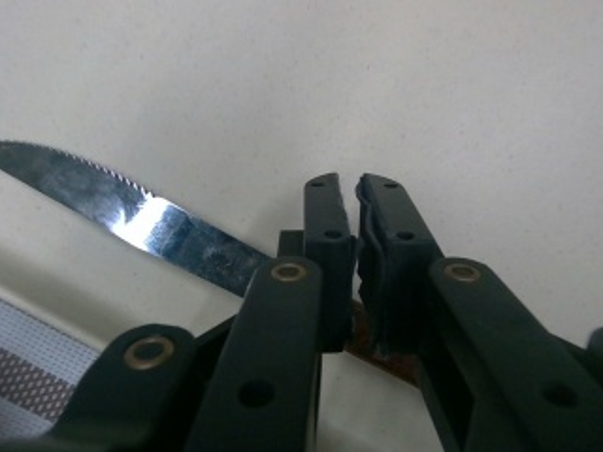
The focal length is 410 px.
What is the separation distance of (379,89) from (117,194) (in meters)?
0.09

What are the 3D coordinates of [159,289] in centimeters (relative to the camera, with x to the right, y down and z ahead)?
(-4.1, 1.8, 12.1)

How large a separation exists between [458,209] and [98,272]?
0.11 meters

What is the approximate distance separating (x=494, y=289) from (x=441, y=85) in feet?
0.27

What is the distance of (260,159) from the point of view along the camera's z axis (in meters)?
0.12

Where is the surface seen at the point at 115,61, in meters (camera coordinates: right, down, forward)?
(-0.057, -0.051, 0.128)

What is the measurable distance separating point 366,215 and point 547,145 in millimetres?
76

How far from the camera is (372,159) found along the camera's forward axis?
126 mm

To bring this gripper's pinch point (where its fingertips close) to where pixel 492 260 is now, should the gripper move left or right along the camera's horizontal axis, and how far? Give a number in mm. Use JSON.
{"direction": "right", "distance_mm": 49}

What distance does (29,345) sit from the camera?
4.75 inches

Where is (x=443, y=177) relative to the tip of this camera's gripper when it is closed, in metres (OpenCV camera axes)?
(0.034, -0.010, 0.018)

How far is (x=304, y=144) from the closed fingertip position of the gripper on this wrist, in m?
0.03

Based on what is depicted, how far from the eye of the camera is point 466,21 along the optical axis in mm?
131

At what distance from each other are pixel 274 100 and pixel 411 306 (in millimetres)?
79

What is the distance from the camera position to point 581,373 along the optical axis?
0.05 meters

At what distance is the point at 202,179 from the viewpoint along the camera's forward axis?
0.12m

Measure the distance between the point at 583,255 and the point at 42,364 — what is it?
16.5cm

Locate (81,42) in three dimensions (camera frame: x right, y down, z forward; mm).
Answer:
(-67, -57, 128)

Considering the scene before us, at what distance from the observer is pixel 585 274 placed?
0.12 meters

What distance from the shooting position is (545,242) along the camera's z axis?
124mm

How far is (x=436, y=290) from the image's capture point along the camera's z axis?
70mm

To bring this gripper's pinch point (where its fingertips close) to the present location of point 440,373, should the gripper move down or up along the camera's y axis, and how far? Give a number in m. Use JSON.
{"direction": "down", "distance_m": 0.031}
